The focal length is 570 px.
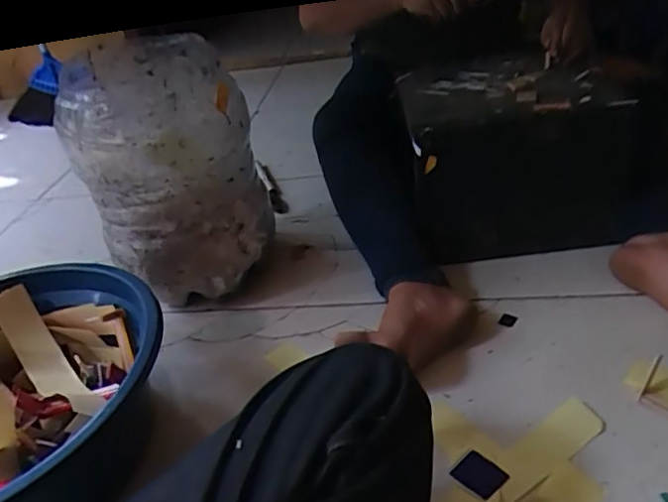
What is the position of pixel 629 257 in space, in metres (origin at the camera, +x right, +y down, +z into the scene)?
(0.370, 0.008, 0.709)

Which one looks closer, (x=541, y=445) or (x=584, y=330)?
(x=541, y=445)

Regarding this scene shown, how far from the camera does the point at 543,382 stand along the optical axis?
61.3cm

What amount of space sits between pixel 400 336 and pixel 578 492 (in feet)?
0.76

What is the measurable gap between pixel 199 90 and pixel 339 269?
0.32m

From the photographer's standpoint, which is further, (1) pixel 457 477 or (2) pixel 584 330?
(2) pixel 584 330

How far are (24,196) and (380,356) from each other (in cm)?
116.9

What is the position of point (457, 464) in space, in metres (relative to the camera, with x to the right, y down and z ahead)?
(0.118, 0.205, 0.544)

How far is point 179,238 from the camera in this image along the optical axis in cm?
81.6

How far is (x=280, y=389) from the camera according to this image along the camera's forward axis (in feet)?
1.47

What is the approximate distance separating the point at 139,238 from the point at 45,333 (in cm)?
16.8

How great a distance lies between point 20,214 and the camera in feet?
4.19

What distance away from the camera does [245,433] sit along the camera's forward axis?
0.42 m

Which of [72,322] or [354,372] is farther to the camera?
[72,322]

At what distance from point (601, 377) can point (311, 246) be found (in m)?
0.47

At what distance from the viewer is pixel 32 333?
2.288 ft

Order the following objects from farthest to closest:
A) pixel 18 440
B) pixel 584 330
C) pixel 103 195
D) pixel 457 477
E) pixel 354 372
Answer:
1. pixel 103 195
2. pixel 584 330
3. pixel 18 440
4. pixel 457 477
5. pixel 354 372

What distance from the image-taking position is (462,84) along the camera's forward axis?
2.860 ft

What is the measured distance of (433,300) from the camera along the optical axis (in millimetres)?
665

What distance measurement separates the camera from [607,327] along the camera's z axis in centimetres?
66.1

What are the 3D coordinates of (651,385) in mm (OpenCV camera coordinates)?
(324, 137, 578)

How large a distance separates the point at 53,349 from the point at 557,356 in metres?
0.60

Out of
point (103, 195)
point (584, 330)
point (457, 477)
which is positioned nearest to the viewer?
point (457, 477)
